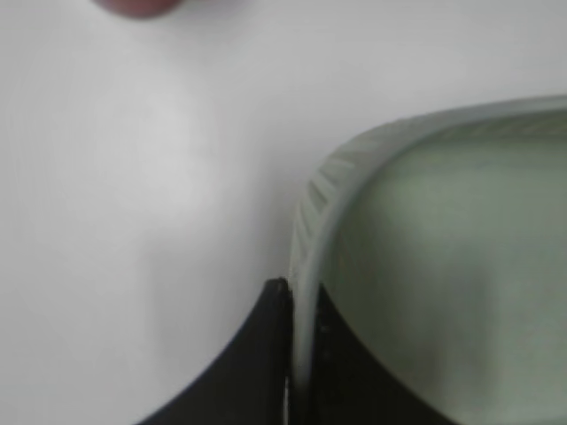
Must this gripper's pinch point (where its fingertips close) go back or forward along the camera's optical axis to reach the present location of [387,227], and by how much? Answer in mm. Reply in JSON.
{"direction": "forward", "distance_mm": 52}

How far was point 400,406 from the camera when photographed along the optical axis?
2.57 inches

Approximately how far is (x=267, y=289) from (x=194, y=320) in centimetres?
10.8

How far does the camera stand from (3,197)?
191mm

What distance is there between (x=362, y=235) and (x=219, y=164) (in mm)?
74

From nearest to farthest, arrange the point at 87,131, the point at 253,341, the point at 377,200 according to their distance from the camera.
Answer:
the point at 253,341 < the point at 377,200 < the point at 87,131

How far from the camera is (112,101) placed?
0.191 meters

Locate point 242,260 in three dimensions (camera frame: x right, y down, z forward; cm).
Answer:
(-2.1, 2.8, 20.4)

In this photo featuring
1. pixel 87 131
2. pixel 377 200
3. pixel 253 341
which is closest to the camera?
pixel 253 341

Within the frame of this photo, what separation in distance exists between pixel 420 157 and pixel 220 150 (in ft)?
0.286

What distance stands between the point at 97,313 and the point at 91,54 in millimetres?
115

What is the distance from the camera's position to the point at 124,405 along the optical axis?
0.677 ft

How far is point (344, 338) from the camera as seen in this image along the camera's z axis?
0.087 m

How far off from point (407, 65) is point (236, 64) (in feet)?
0.256

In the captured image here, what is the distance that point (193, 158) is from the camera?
19.7 cm

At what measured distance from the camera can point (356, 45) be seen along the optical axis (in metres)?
0.198

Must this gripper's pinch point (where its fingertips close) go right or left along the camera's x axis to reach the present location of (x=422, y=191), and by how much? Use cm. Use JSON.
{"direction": "right", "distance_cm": 5.2}

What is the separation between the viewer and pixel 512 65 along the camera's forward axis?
20.6cm

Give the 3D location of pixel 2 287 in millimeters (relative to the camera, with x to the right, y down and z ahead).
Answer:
(-126, 39, 195)

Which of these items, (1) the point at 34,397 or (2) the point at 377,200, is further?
(1) the point at 34,397

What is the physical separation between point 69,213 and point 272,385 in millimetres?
157

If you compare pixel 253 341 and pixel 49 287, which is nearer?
pixel 253 341

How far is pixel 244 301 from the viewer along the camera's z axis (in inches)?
8.13

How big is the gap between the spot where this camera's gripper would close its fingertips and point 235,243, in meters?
0.088

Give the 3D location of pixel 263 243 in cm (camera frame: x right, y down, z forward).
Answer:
(-1.1, 2.1, 20.4)

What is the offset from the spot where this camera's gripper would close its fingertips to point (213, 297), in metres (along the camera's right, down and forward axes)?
(-0.036, 0.014, 0.085)
